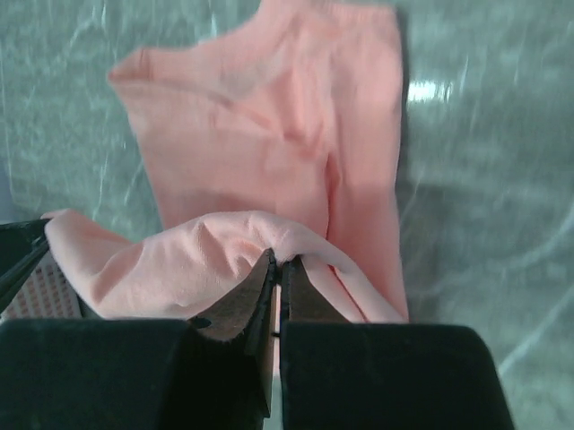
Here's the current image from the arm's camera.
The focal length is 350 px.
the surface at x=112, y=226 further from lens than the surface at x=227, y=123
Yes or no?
yes
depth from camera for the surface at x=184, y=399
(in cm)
Its depth is about 3.5 cm.
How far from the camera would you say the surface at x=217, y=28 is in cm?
Looks like 26.4 cm.
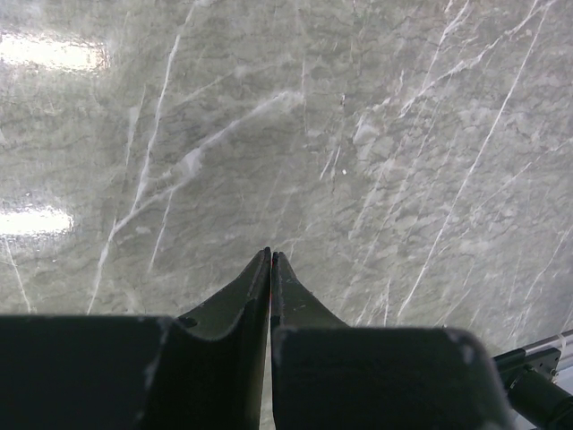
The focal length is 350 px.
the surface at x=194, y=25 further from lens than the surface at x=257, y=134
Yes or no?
no
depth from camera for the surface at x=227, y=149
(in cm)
Its depth is about 23.8 cm.
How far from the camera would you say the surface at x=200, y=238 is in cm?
Looks like 24.9 cm.
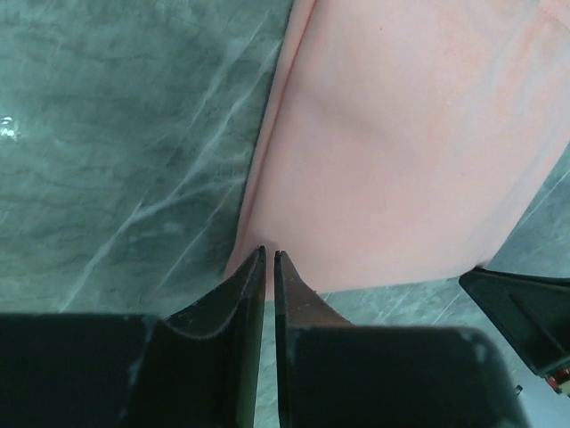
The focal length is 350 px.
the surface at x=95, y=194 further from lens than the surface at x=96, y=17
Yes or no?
yes
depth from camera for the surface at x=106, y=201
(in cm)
Its depth is about 12.7 cm.
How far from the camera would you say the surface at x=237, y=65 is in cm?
Looks like 12.8 cm.
